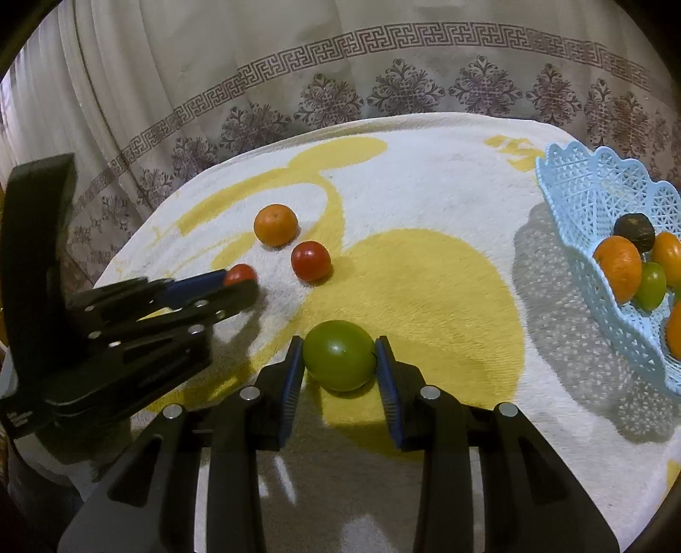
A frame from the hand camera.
<question>Please give distance of the point at <207, 243> from the point at <373, 356>. Answer in m.</question>
<answer>0.248 m</answer>
<question>Give a pixel on the patterned curtain, and its distance along the optical axis in m.</question>
<answer><383, 85>, 0.377 m</answer>
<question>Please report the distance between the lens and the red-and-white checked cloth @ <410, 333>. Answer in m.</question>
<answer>not in view</answer>
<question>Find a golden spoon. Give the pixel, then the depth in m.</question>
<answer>not in this picture</answer>
